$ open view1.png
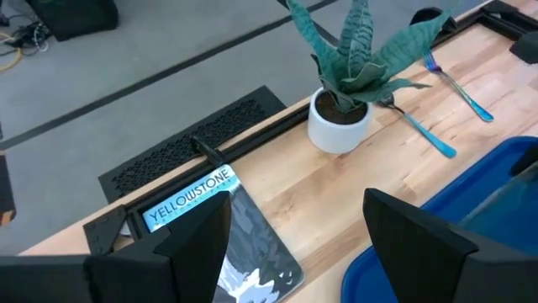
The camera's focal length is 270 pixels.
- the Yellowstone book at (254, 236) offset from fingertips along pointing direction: 0.23 m
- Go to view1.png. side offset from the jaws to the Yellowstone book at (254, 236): left 0.04 m
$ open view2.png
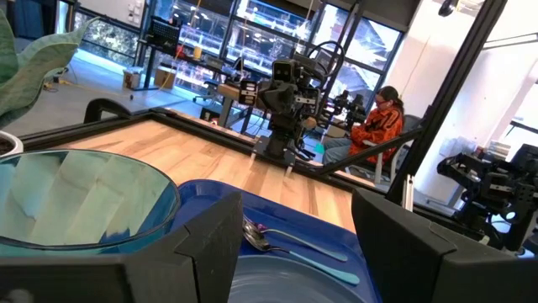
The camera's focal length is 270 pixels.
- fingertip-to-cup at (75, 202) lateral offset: left 0.13 m
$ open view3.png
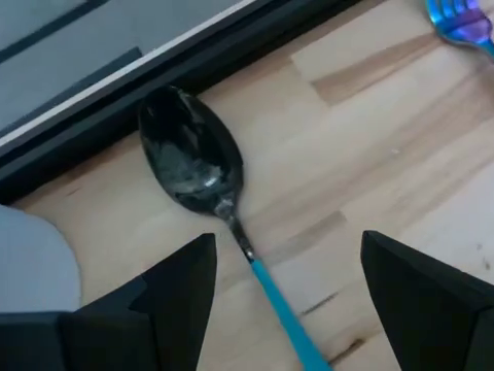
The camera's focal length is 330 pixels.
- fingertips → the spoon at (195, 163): 0.07 m
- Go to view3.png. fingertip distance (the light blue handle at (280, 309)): 0.04 m
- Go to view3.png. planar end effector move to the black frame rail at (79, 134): left 0.11 m, up 0.02 m
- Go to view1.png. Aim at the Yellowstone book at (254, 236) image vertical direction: down
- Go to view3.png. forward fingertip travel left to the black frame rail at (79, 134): 0.08 m
